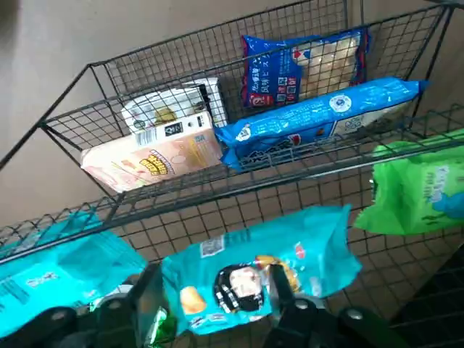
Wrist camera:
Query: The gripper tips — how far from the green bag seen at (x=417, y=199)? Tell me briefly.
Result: Close to 11 centimetres.
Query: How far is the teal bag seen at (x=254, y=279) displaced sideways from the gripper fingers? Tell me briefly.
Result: Best guess: 2 centimetres right.
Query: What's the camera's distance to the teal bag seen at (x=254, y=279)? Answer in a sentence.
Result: I'd estimate 16 centimetres.
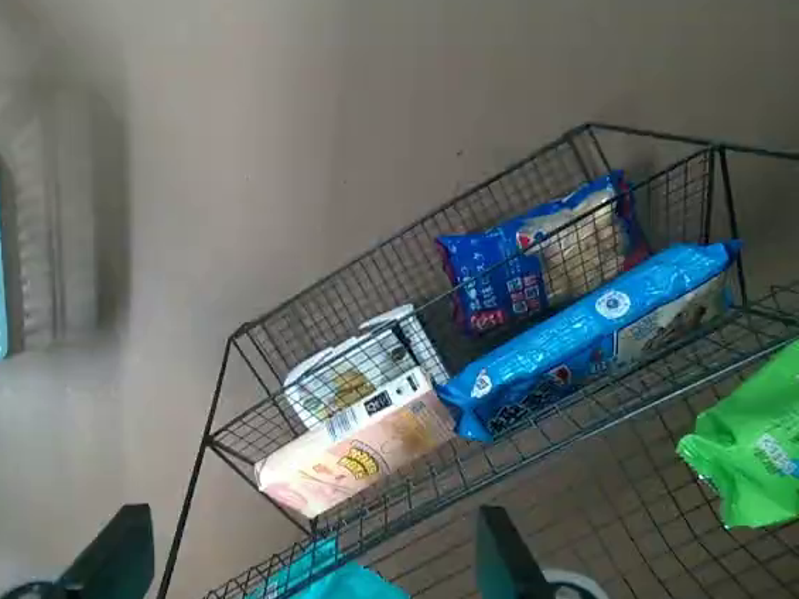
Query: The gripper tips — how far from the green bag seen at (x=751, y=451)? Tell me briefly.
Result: Close to 17 centimetres.
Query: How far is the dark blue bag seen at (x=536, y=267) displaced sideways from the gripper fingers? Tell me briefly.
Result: Best guess: 18 centimetres right.
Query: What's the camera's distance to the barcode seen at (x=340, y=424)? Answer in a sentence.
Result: I'd estimate 42 centimetres.
